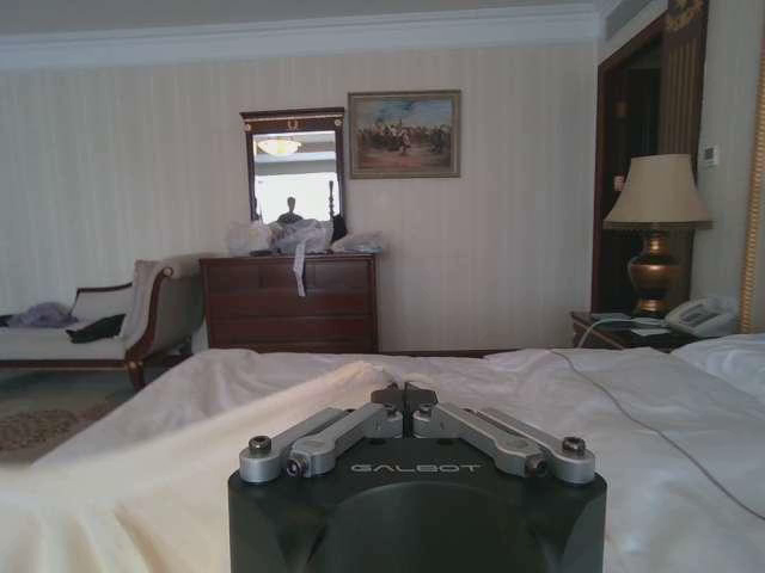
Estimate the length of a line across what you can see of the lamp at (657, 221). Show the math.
Actual size ~ 58.3 cm
Edge pixels: (631, 280), (687, 156)
Apparent size = sqrt((687 - 631)**2 + (280 - 156)**2) = 136 px
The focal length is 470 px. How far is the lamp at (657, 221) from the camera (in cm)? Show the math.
Depth = focal length * actual size / apparent size = 470 * 58.3 / 136 = 201.5 cm
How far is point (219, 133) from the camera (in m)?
3.480
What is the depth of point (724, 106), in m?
2.000
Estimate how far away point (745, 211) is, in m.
1.886
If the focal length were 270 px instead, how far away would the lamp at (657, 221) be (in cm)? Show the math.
Depth = focal length * actual size / apparent size = 270 * 58.3 / 136 = 115.7 cm
